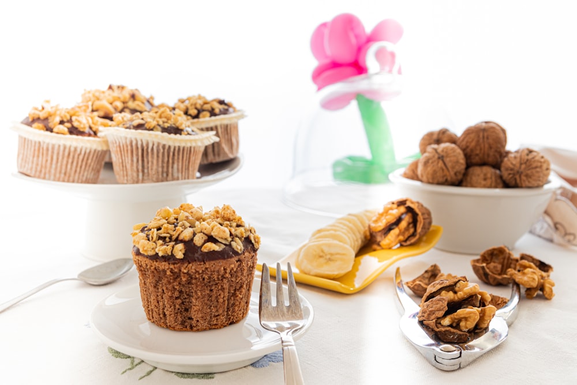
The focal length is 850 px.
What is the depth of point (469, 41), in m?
1.135
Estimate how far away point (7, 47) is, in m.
0.868
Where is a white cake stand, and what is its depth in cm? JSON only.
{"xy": [131, 205], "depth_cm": 65.6}
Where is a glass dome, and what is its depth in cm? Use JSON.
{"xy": [353, 145], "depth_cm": 88.6}
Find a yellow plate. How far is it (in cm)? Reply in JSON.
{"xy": [362, 264], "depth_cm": 63.5}
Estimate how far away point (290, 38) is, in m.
1.110
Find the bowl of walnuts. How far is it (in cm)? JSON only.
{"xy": [478, 187], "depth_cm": 67.5}
